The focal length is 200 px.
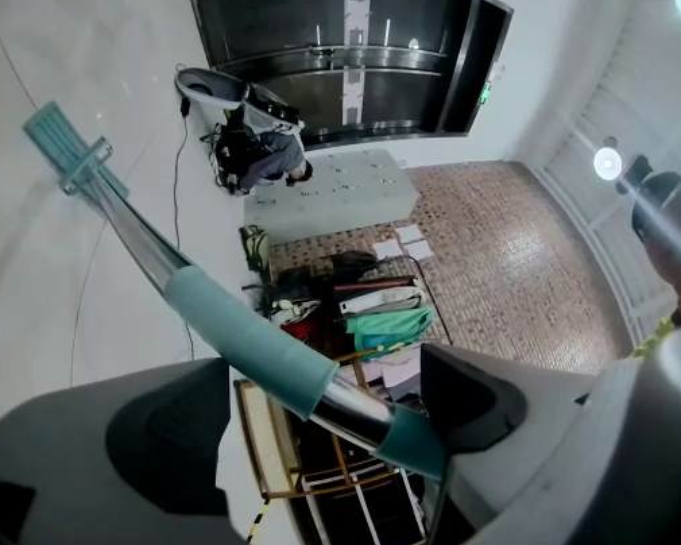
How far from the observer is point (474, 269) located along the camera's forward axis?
214.2cm

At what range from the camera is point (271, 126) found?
1.06 m

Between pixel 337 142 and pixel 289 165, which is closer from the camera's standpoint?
pixel 289 165

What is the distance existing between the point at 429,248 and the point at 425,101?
6.453ft

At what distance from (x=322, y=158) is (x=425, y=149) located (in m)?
1.62

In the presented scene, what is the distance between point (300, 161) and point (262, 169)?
11.01 inches

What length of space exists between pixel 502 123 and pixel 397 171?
245.3 cm

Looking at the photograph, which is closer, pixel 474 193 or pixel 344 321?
pixel 344 321

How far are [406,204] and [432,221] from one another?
499 mm

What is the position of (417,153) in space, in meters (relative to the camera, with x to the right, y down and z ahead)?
(1.171, -1.768, 2.644)

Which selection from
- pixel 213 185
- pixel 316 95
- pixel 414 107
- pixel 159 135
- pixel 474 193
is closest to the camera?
pixel 159 135

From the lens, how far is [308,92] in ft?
5.53

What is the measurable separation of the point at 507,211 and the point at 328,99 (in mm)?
3022

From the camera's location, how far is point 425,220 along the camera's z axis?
2409 millimetres

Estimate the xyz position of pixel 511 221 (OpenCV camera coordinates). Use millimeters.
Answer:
(2572, -698, 2482)

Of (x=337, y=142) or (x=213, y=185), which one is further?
(x=337, y=142)

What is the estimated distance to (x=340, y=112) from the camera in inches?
78.60

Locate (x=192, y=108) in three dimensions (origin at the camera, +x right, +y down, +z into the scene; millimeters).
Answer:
(-950, -1026, 870)

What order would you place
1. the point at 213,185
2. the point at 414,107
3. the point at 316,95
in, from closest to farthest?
1. the point at 213,185
2. the point at 316,95
3. the point at 414,107

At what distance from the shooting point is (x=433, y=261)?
217.3 centimetres

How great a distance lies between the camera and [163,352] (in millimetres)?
528

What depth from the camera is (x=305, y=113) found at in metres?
1.91

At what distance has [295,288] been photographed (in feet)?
5.49
